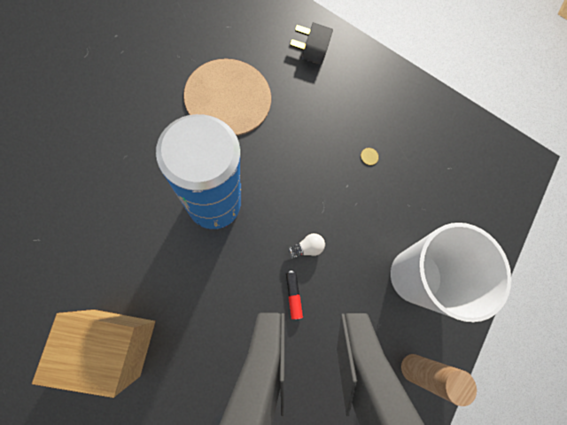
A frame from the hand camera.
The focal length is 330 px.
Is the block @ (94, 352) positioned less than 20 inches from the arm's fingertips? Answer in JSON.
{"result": true}
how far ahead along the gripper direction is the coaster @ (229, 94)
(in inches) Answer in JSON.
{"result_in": 11.7}
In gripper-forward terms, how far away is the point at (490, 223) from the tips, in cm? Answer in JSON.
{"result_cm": 22.4}
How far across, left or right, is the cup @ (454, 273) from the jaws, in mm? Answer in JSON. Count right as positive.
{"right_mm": 158}
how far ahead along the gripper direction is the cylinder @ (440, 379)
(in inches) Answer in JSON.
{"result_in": 2.5}
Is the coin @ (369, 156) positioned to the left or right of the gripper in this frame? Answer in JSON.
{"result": "right"}
